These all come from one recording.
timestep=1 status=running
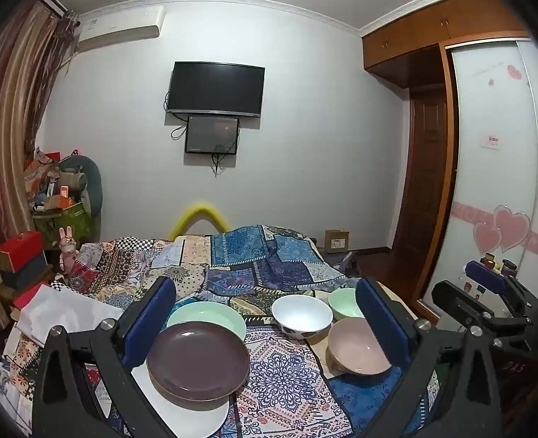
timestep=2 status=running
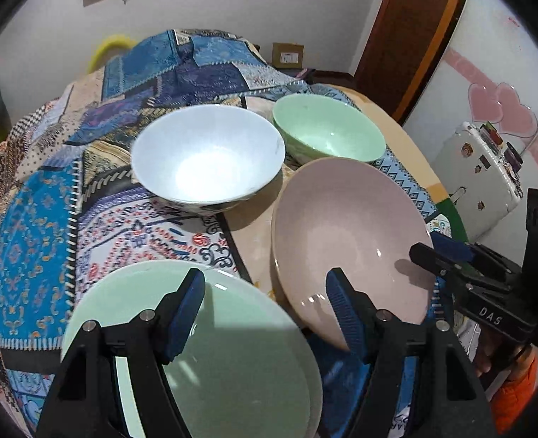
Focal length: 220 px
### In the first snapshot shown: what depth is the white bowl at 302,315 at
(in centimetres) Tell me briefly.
The depth of the white bowl at 302,315 is 51.5 centimetres.

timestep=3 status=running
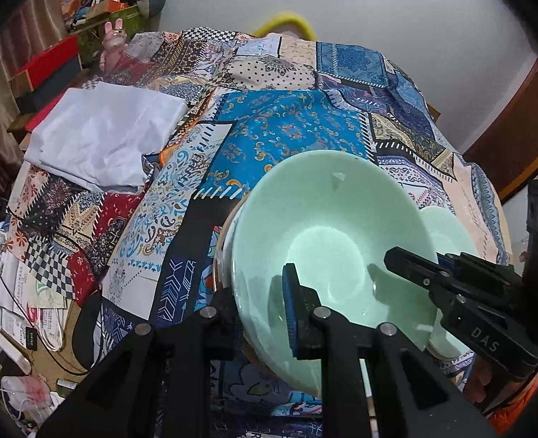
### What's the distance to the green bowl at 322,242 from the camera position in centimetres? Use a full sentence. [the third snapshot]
Measured from the camera, the green bowl at 322,242 is 15.3 centimetres away.

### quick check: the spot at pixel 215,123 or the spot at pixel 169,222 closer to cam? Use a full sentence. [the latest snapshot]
Looking at the spot at pixel 215,123 and the spot at pixel 169,222, the camera sits closer to the spot at pixel 169,222.

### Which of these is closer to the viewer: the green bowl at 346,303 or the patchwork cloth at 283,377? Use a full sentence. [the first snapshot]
Of the patchwork cloth at 283,377 and the green bowl at 346,303, the one nearer the lens is the patchwork cloth.

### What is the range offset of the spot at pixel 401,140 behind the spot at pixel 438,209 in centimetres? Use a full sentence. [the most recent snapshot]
The spot at pixel 401,140 is farther from the camera than the spot at pixel 438,209 by 8.6 centimetres.

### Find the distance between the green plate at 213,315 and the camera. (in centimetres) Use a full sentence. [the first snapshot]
In camera coordinates, the green plate at 213,315 has a depth of 49.7 centimetres.

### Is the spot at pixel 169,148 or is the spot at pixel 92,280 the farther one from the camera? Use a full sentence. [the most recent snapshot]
Between the spot at pixel 169,148 and the spot at pixel 92,280, the greater distance from the camera belongs to the spot at pixel 169,148.

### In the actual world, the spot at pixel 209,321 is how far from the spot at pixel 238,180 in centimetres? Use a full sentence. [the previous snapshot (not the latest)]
The distance of the spot at pixel 209,321 from the spot at pixel 238,180 is about 14.1 centimetres.

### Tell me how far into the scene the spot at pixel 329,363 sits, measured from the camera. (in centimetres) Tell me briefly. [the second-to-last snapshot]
The spot at pixel 329,363 sits 13.5 centimetres from the camera.

